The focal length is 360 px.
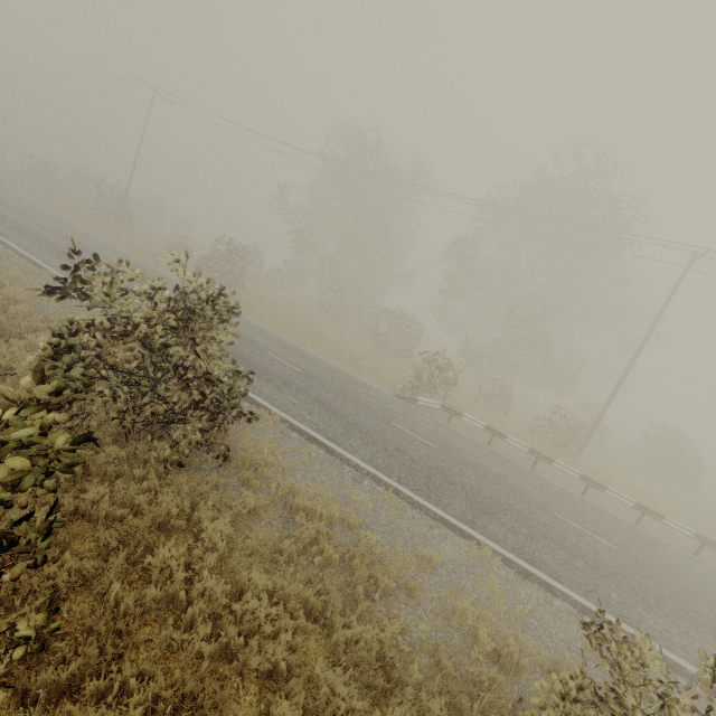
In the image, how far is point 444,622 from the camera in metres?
5.95

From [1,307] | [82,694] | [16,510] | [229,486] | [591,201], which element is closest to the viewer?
[82,694]

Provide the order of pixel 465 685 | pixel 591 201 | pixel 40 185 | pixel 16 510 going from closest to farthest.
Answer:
pixel 16 510 < pixel 465 685 < pixel 591 201 < pixel 40 185

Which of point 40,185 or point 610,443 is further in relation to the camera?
point 40,185

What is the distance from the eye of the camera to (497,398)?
22.9 meters

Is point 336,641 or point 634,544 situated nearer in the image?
point 336,641

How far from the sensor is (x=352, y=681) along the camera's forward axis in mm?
4406

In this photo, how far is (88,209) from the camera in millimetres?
33031

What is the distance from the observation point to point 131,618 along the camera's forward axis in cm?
387

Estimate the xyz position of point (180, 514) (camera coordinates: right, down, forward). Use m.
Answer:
(-2.88, 2.54, 5.82)

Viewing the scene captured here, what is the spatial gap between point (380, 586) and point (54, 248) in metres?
20.1

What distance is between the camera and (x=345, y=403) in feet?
42.2

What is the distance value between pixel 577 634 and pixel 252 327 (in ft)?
52.5

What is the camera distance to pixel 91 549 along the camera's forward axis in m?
4.95

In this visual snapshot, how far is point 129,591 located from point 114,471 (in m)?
2.27

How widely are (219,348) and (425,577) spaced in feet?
19.2

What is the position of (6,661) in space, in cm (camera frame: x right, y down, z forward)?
(-314, 271, 320)

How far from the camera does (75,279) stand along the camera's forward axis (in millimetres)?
5238

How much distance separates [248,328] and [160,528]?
12534 mm

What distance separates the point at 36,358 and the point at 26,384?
3.02m

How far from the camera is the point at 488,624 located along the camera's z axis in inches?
234

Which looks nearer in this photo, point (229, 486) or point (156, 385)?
point (156, 385)

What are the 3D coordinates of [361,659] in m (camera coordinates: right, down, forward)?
(0.05, 3.83, 4.55)
